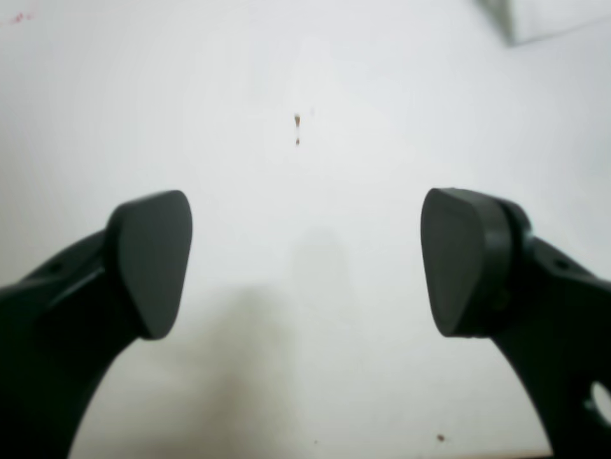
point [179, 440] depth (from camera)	18.0 centimetres
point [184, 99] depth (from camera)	24.9 centimetres
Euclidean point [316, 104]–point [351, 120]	2.6 centimetres
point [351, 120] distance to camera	21.3 centimetres
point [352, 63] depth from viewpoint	22.6 centimetres
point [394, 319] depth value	17.2 centimetres
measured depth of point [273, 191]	21.1 centimetres
